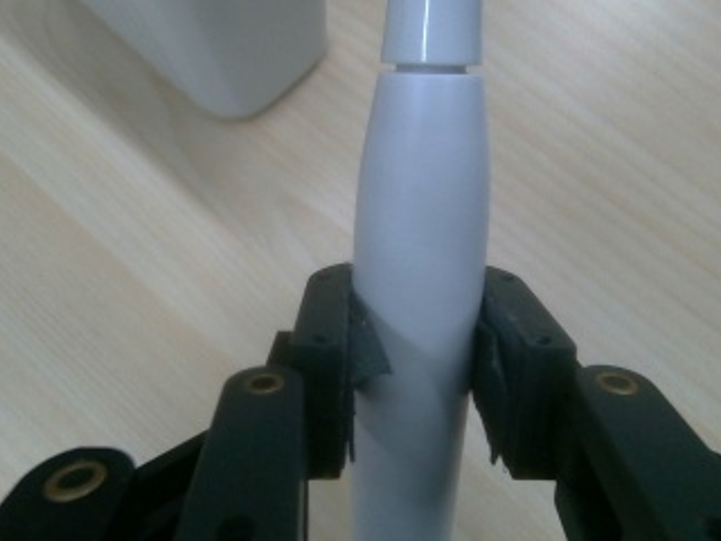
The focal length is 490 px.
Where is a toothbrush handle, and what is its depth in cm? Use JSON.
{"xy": [422, 237], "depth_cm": 8.2}
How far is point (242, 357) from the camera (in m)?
0.200
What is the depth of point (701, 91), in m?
0.230
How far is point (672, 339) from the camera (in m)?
0.203
